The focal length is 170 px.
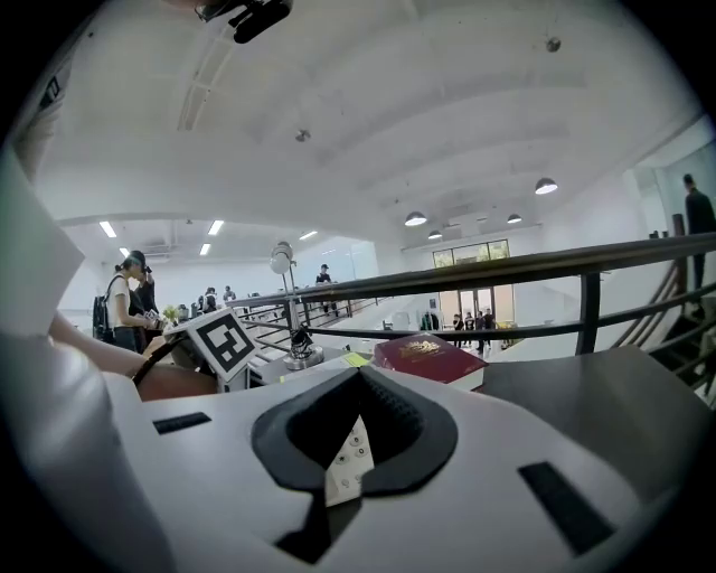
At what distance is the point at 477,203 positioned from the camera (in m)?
4.908

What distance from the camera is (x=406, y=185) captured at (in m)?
4.159

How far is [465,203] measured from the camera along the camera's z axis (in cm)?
496.7

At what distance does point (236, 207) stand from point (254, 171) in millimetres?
712

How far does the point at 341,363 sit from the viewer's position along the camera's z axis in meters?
0.496

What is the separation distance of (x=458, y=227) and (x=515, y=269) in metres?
6.719

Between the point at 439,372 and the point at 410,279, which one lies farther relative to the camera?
the point at 410,279

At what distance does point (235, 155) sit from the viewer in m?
1.898

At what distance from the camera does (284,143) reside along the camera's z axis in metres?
2.378

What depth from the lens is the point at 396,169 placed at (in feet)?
11.639

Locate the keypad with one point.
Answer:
(347,454)

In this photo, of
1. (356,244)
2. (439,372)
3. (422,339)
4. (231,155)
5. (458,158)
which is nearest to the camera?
(439,372)

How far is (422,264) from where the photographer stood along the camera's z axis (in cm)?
725.0

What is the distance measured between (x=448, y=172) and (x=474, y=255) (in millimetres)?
3987

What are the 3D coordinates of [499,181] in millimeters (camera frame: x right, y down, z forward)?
(4081, -3011, 3659)

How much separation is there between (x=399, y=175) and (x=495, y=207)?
12.960 feet

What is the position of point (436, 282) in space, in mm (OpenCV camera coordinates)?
(246, -6, 515)

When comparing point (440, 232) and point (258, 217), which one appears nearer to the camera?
point (258, 217)
